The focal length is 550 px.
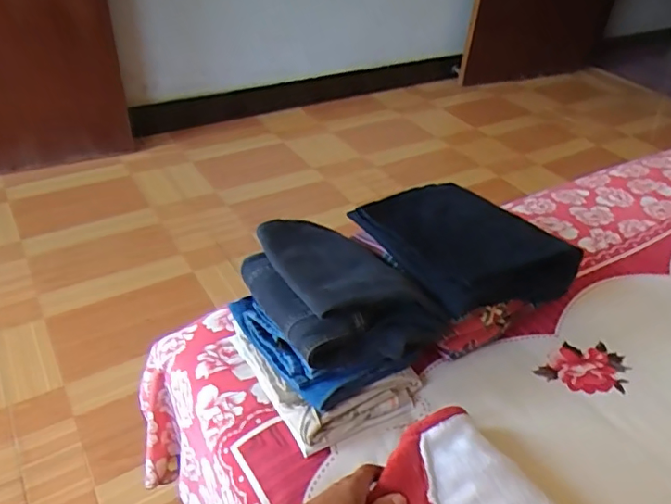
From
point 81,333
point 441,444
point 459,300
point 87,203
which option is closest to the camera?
point 441,444

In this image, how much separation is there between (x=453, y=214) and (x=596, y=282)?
254 millimetres

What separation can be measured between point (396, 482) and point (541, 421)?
0.710 feet

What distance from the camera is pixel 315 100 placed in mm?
2165

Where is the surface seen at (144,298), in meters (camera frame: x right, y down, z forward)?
(-0.470, 0.115, 1.342)

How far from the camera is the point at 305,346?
1.864 ft

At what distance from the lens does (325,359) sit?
1.895 ft

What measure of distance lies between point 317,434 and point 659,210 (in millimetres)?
788

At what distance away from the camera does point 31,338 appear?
1.222m

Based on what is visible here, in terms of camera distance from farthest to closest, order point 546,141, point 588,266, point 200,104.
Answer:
point 546,141, point 200,104, point 588,266

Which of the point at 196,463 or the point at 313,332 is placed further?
the point at 196,463

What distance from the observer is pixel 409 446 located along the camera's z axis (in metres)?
0.533

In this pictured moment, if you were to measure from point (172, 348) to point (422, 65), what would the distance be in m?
1.851

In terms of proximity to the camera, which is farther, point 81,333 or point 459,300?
point 81,333

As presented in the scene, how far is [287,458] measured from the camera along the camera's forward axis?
1.913ft

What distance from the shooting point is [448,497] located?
0.499 meters

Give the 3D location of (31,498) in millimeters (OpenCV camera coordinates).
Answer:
(-538, 438, 969)

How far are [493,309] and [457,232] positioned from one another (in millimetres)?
112

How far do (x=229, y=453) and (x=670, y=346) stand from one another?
58.8 centimetres

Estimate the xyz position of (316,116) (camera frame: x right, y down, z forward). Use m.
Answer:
(-0.076, -0.540, 2.176)

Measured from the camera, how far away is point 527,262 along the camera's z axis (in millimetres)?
656

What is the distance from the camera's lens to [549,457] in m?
0.602
